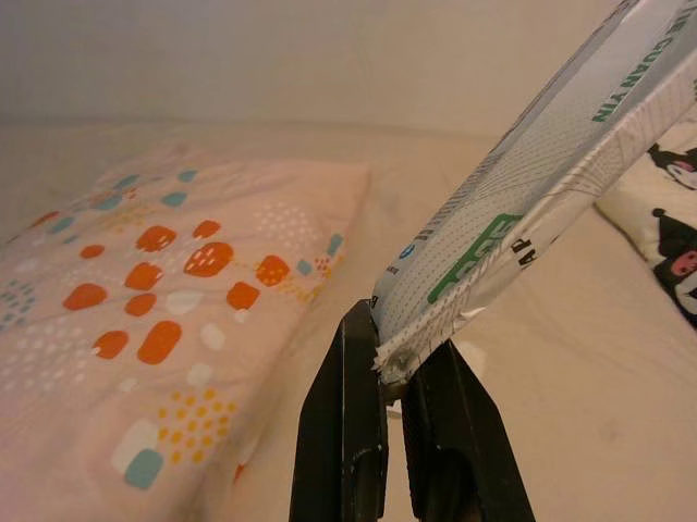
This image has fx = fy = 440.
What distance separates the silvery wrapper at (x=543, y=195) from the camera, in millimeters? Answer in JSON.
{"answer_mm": 69}
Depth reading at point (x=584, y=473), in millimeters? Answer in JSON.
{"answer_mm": 393}
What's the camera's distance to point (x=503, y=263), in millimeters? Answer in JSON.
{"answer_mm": 70}
